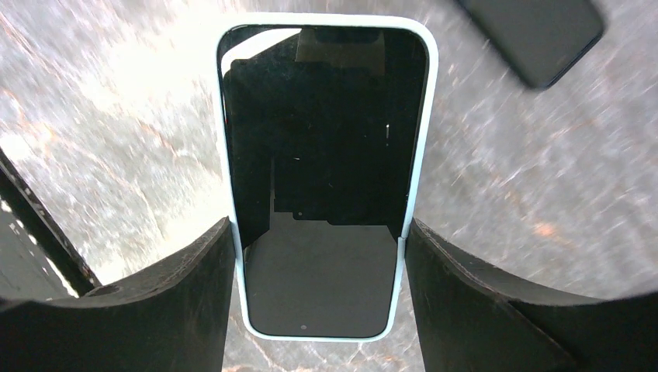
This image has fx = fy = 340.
Given the point at (336, 87) and the point at (585, 74), the farther one from the lens is the point at (585, 74).
From the lens, the point at (240, 235) is about 5.5 inches away.
In the real scene, the point at (585, 74) and the point at (336, 87) are separated by 10.6 inches, point to point.
Between the point at (240, 167) and the point at (627, 170), the greater distance from the camera belongs to the point at (627, 170).
The z-distance from the camera to the point at (271, 248) is 5.6 inches.
Relative to the camera, the point at (557, 173) sits at a depth of 11.4 inches.
Taking depth into account, the point at (557, 173) and the point at (240, 235) are 11.1 inches apart.
